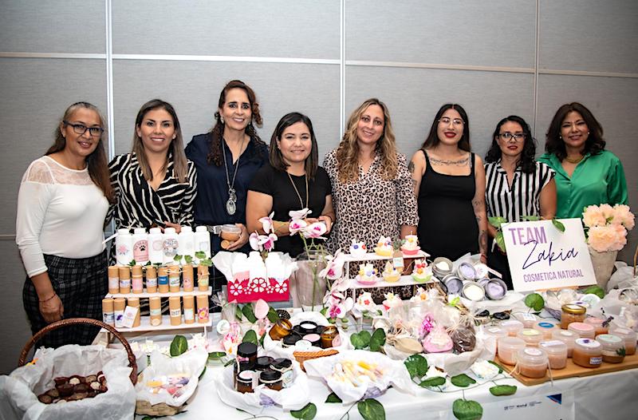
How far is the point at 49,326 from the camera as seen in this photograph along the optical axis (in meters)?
1.47

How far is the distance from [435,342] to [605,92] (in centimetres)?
320

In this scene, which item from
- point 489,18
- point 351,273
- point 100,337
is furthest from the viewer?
point 489,18

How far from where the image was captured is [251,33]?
321 cm

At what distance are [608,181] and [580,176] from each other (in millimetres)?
209

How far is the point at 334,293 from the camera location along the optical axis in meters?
1.83

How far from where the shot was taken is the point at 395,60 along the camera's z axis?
11.3 ft

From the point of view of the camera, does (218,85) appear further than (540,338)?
Yes

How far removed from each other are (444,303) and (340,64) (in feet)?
6.59

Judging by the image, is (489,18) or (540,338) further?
(489,18)

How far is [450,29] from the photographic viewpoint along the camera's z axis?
352cm

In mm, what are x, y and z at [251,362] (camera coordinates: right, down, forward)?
(-213, 483, 1522)

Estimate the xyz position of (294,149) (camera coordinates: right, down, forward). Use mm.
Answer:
(-130, -322, 2574)

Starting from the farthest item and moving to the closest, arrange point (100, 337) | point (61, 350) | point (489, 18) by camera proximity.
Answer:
point (489, 18) > point (100, 337) > point (61, 350)

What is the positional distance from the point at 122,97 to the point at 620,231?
2914mm

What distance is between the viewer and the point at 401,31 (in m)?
3.44

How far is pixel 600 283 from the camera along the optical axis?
7.69ft

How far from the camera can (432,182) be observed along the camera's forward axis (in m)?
2.98

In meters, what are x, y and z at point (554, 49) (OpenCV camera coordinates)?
(1.81, -1.23, 3.71)

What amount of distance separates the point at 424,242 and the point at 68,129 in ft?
6.86

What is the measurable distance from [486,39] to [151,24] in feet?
7.79

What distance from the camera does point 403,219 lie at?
111 inches

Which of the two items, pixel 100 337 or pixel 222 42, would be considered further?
pixel 222 42
